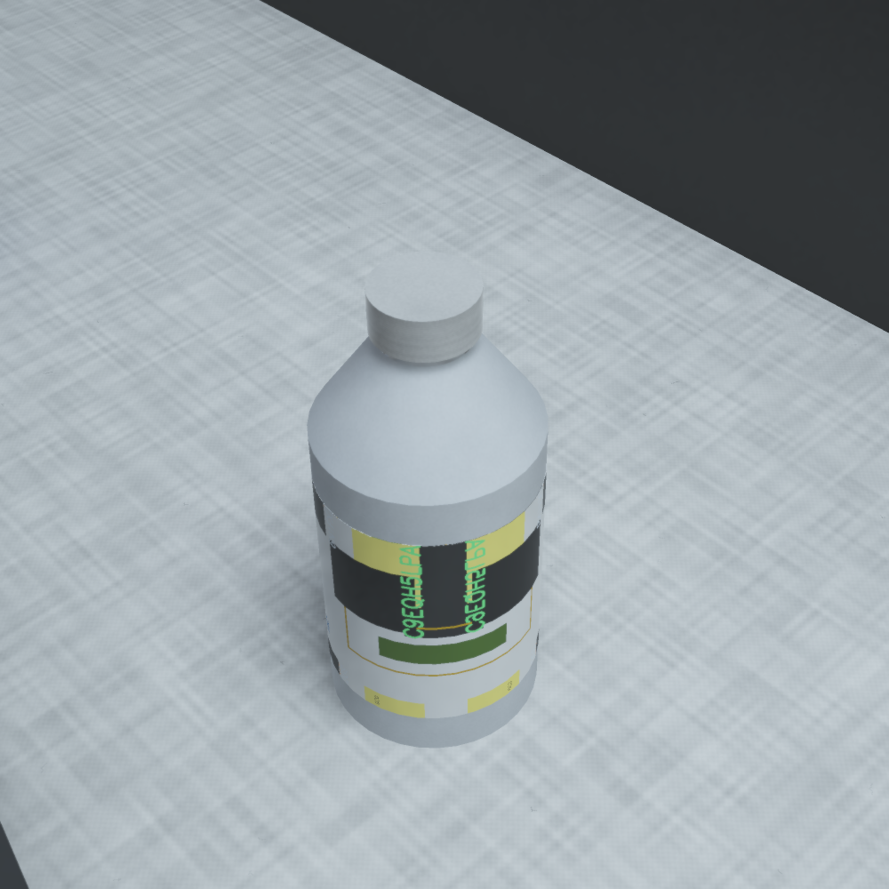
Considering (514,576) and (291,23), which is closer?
(514,576)

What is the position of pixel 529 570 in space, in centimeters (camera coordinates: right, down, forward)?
(2.4, 3.6, 41.6)

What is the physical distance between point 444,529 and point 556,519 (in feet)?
0.46

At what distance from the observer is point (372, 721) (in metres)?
0.45

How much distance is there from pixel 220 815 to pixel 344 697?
0.05m

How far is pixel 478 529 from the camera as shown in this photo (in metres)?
0.39

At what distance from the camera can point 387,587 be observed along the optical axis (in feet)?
1.31

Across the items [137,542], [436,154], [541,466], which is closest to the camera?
[541,466]

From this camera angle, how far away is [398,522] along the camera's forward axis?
0.38 meters

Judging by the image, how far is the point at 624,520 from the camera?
517 millimetres

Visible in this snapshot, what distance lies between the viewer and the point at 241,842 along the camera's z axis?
423mm

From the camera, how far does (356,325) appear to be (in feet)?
1.98

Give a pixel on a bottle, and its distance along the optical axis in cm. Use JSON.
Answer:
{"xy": [429, 512], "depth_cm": 37.7}

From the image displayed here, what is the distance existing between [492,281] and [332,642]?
0.749ft

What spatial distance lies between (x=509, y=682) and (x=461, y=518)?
0.263 ft

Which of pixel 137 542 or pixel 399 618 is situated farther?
pixel 137 542

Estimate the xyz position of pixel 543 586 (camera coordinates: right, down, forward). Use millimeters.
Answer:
(34, 48, 495)

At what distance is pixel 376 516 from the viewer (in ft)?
1.25
